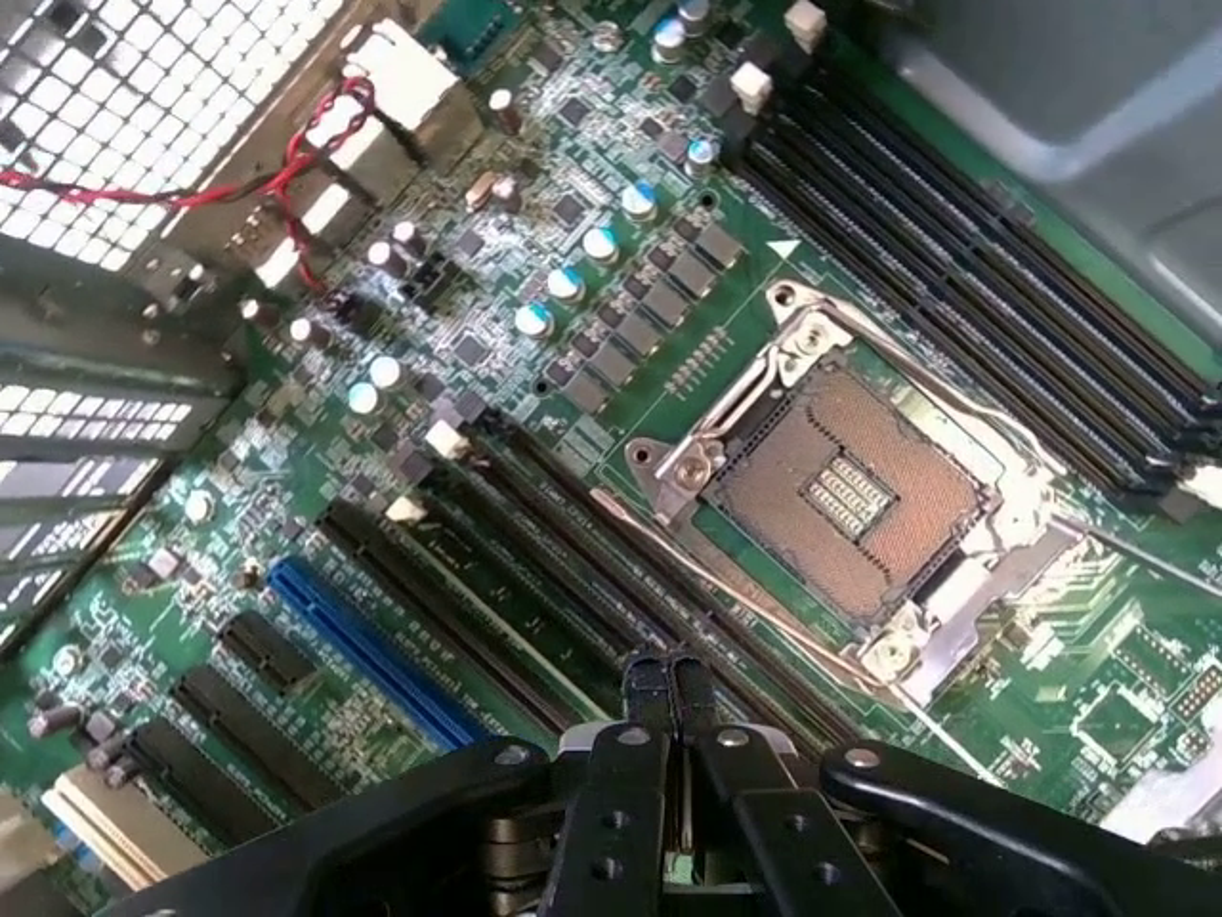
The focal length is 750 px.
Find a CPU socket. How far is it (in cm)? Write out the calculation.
Location: (848, 495)
Edges: (762, 422), (936, 569)
Size in pixels = sqrt((936 - 762)^2 + (569 - 422)^2) = 228 px
True size ≈ 5.8 cm
Depth = focal length * true size / size in pixels = 750 * 5.8 / 228 = 19.1 cm
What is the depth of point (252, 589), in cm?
20.8
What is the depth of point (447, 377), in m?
0.20
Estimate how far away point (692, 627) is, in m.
0.20
